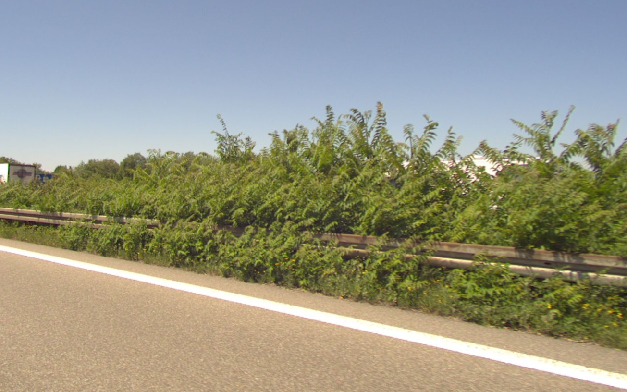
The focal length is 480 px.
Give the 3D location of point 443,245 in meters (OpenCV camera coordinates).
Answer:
(1.49, 0.55, 5.85)

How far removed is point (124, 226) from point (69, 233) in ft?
9.87

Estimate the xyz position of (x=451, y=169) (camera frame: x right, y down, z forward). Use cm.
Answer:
(207, -40, 764)

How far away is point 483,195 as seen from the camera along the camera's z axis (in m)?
7.05

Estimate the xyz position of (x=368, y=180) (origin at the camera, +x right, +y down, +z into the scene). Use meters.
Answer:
(0.78, -0.22, 7.19)

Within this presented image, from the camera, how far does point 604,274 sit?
5.05 m

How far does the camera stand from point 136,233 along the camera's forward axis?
8870 millimetres

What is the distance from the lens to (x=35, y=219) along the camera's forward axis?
11846mm

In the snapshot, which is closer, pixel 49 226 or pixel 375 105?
pixel 375 105

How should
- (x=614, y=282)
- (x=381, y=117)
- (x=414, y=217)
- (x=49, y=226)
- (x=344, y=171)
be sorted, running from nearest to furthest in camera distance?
(x=614, y=282) < (x=414, y=217) < (x=344, y=171) < (x=381, y=117) < (x=49, y=226)

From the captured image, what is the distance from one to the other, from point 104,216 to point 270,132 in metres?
4.17

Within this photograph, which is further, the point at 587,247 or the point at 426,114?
the point at 426,114

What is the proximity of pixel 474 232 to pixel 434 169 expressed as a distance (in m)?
1.98

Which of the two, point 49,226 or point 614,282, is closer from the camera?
point 614,282

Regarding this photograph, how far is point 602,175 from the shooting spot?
22.1ft

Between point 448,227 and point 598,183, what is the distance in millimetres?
1853

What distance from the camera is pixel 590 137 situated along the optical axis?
6636 mm

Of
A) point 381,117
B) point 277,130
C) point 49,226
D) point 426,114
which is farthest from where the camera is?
point 49,226

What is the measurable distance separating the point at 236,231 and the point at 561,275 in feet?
14.9

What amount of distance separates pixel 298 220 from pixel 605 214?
3.81 metres

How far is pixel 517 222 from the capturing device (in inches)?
219

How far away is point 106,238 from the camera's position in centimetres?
989

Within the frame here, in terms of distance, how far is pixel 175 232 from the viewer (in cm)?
865
